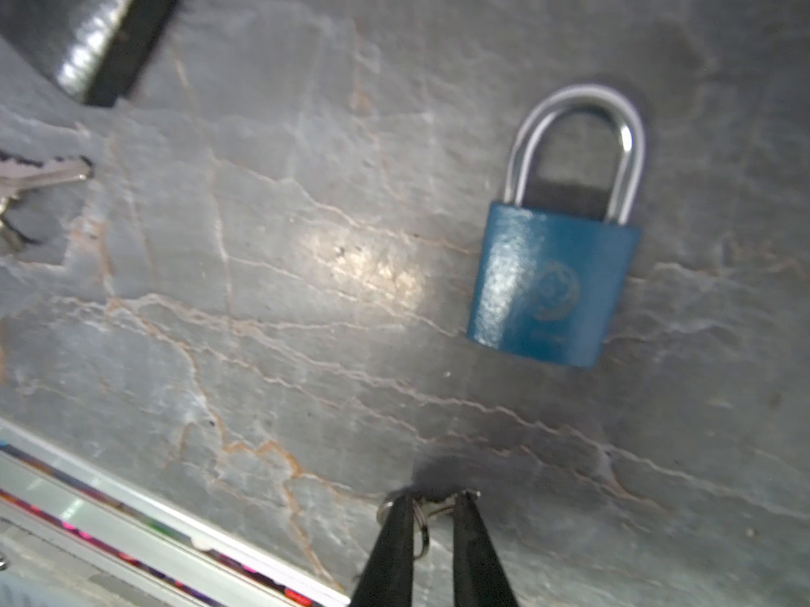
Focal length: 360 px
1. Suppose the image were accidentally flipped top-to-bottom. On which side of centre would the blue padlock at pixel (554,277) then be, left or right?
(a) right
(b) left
a
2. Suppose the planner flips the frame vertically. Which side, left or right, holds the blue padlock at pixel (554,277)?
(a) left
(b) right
b
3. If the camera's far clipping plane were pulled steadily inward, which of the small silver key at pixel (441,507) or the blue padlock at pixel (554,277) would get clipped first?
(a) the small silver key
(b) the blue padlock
a
